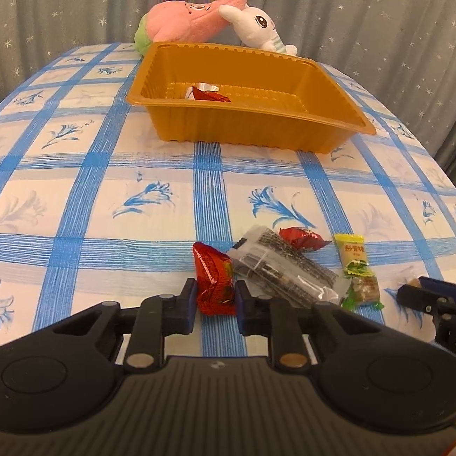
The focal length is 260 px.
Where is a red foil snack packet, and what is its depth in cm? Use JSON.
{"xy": [213, 276], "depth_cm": 14.9}
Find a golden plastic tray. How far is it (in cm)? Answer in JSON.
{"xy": [340, 105], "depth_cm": 29.7}
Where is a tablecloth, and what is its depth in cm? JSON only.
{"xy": [90, 196], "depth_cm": 21.1}
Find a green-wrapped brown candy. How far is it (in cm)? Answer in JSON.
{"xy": [364, 289], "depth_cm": 17.1}
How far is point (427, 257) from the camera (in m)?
0.220
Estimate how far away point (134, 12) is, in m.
0.525
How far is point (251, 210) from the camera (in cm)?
22.6
